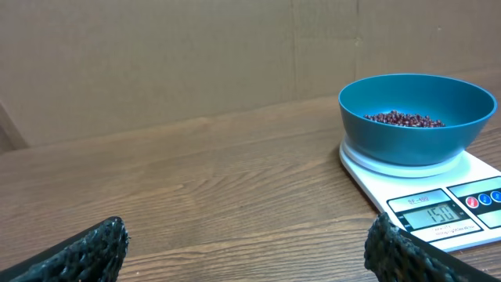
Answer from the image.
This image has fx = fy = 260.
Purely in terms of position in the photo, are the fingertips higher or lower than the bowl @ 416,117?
The fingertips are lower in the photo.
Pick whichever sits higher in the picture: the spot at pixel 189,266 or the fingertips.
In the picture, the fingertips appear higher than the spot at pixel 189,266.
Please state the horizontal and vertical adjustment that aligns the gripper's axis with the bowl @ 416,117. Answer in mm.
Go 236mm to the right and 55mm down.
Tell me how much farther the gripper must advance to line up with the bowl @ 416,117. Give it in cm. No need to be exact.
Approx. 27cm.
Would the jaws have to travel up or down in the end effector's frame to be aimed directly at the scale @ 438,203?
Move the gripper down.
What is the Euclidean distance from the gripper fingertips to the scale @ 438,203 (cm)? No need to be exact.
Looks like 27cm.
